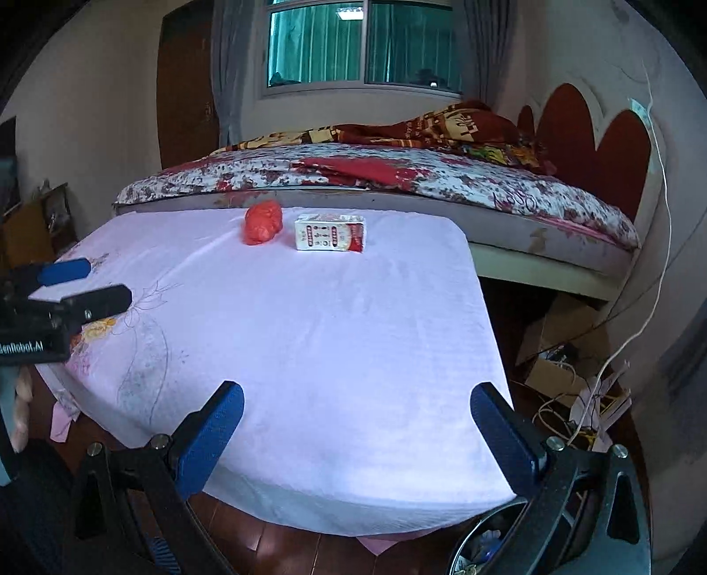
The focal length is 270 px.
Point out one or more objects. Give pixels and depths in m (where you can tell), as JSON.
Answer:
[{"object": "black bin", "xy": [482, 549]}, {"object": "bed", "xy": [398, 177], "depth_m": 0.598}]

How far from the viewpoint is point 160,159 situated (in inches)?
77.84

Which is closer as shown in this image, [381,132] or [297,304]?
[297,304]

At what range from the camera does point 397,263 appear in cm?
39.0

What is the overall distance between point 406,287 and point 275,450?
0.809 ft

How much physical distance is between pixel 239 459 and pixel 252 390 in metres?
0.065

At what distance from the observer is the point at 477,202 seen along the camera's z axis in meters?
0.573

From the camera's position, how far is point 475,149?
3.679 feet

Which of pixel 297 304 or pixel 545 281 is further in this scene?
pixel 545 281

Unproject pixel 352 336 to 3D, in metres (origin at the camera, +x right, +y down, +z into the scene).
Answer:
(-0.004, 0.032, 0.274)

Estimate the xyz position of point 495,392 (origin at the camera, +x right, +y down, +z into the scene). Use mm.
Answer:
(54, 34, 92)

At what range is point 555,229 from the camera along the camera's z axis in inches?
22.25

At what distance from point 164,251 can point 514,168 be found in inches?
55.11

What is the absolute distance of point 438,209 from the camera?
0.603 m

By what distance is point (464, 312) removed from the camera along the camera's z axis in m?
0.304

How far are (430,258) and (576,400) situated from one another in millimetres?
710

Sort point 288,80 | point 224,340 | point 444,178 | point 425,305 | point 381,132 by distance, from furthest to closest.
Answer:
point 288,80 > point 381,132 > point 444,178 > point 425,305 > point 224,340

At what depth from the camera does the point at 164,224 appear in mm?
558
